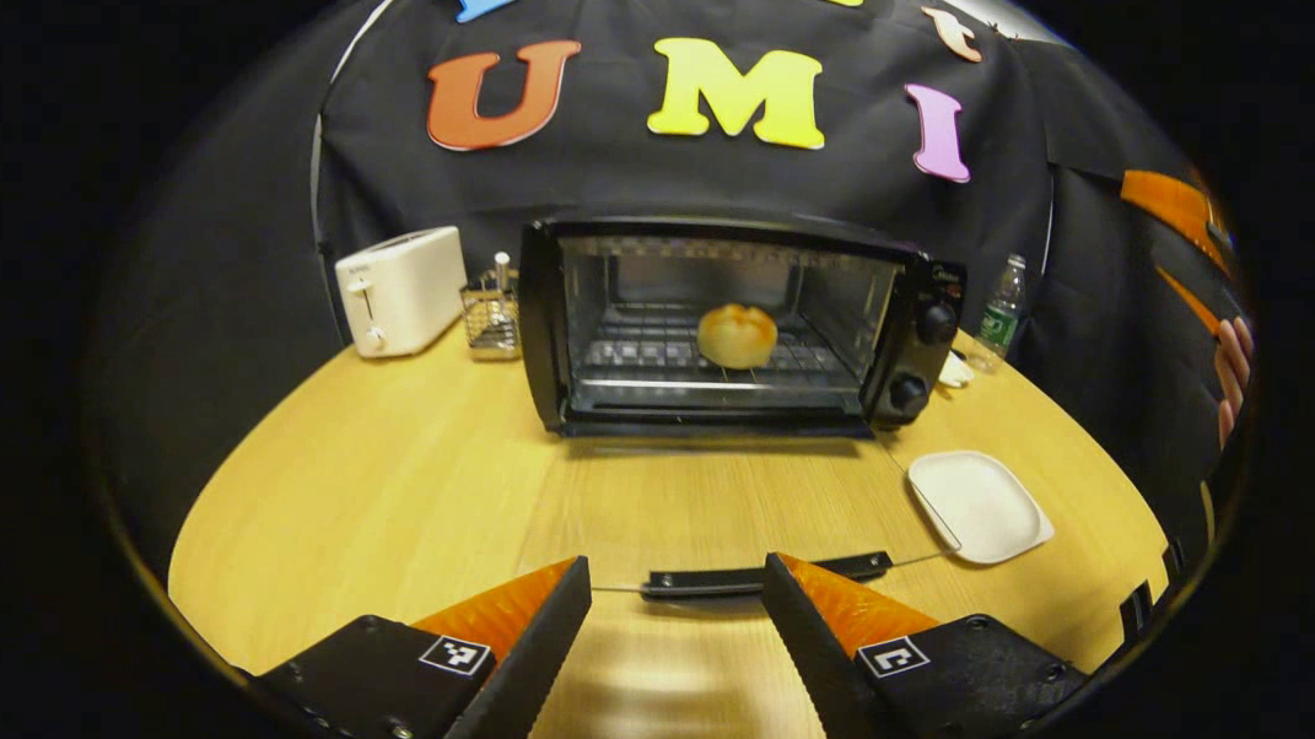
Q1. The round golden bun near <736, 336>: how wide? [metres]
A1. Around 0.066 m.

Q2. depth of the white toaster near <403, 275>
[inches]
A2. Around 13.7 in.

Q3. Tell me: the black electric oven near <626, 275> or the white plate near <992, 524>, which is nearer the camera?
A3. The white plate.

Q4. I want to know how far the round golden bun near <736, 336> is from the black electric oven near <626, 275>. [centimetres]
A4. Around 20.5 cm.

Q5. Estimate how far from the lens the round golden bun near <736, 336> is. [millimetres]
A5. Around 314 mm.

